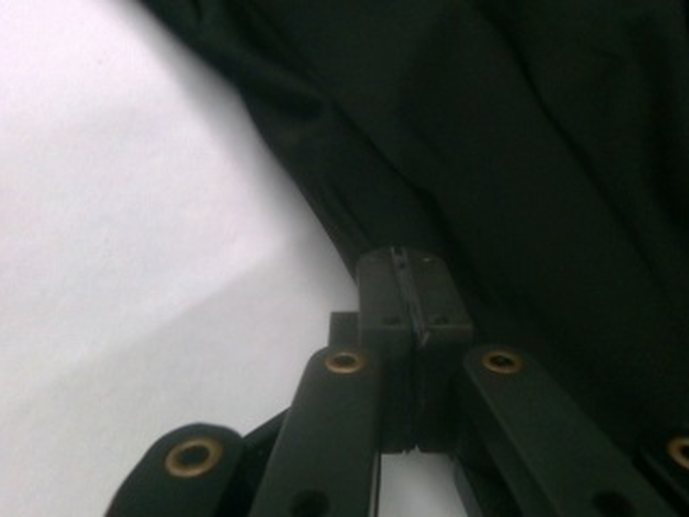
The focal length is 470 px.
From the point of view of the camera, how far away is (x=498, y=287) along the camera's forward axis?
135 millimetres

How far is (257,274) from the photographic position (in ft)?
0.413

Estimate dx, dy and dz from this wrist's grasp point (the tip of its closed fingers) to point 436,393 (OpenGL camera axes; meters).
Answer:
(0.004, -0.015, 0.035)

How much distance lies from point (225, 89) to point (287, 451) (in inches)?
4.77

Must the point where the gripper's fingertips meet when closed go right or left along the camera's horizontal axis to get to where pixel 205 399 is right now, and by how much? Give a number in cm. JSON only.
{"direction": "left", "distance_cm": 4.4}

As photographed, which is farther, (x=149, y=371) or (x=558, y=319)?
(x=558, y=319)

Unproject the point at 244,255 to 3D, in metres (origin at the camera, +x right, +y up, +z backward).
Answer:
(-0.027, 0.001, -0.127)

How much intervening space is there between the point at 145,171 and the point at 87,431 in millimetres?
69

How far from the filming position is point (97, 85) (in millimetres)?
140

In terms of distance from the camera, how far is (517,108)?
17.3 centimetres

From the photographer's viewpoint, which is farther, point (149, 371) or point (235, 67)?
point (235, 67)

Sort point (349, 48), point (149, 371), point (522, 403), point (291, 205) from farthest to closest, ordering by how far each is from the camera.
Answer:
point (349, 48)
point (291, 205)
point (149, 371)
point (522, 403)

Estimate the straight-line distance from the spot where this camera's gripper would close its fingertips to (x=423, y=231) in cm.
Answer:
2.5

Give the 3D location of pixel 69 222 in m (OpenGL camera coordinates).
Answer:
(-0.070, 0.009, -0.120)

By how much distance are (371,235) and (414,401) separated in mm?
51

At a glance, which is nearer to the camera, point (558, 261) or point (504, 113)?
point (558, 261)

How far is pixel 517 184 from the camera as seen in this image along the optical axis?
160mm

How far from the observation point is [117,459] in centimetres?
10.0

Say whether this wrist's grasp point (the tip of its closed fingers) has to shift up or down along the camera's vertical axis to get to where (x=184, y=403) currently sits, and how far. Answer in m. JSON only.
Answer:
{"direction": "down", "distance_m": 0.026}

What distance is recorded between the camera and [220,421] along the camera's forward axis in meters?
0.108

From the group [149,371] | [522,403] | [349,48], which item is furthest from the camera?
[349,48]

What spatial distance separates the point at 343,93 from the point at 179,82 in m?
0.052

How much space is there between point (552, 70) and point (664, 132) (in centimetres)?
5.1

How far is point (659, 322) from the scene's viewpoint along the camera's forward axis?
0.149 m

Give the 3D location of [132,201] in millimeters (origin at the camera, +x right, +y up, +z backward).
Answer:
(-57, 15, -127)

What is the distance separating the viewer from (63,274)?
114 mm

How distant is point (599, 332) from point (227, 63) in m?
0.139
